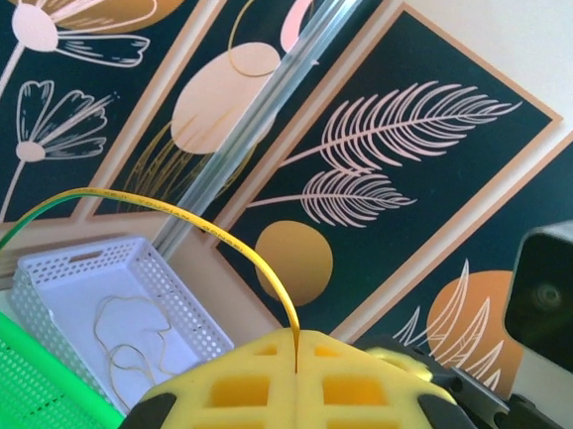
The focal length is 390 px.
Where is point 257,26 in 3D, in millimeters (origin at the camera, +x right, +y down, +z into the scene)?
(-48, -307, 631)

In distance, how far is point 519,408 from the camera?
0.14 metres

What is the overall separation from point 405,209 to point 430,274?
12.3cm

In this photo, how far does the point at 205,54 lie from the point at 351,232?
1.327 ft

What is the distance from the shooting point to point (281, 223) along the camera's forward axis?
0.82 m

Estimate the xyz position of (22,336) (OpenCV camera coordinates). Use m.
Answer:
(-0.326, 0.150, 0.485)

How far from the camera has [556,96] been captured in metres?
0.59

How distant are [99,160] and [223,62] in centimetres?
25.3

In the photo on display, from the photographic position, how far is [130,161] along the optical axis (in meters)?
0.67

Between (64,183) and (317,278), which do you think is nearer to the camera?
(64,183)

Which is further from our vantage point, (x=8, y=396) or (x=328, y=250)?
(x=328, y=250)

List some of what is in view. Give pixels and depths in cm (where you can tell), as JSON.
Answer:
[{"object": "white basket", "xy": [84, 257], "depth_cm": 69.0}, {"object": "tan wire", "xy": [124, 334]}]

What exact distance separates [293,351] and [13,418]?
57.9 centimetres

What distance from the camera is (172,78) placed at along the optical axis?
1.944 ft

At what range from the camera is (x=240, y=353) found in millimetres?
79

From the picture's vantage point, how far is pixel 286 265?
2.685ft

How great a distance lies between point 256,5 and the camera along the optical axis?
0.60 meters

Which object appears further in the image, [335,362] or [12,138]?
[12,138]
